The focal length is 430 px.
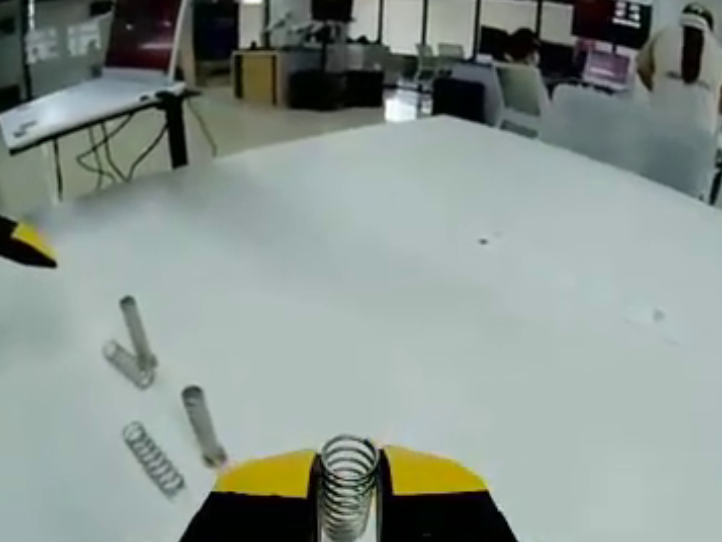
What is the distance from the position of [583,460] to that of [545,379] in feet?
0.256

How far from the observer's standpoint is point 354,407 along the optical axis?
27.4 centimetres

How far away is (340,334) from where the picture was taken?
0.339m

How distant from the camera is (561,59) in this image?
4.314 m

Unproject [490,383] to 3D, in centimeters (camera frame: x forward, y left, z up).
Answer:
(29.7, -9.5, -8.2)

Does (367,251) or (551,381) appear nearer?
(551,381)

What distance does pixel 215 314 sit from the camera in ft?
1.144

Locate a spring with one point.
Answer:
(348, 500)

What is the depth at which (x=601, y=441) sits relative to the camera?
247 mm

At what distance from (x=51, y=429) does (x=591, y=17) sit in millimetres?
3618

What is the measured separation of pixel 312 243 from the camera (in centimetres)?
46.7

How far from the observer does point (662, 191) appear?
772 mm

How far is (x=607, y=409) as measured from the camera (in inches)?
10.71

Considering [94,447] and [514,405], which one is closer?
[94,447]

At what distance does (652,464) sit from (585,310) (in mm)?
183

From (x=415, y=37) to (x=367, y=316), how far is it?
604.1 centimetres

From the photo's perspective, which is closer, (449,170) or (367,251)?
(367,251)

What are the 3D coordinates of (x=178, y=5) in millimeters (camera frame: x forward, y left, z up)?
(461, 240, 360)
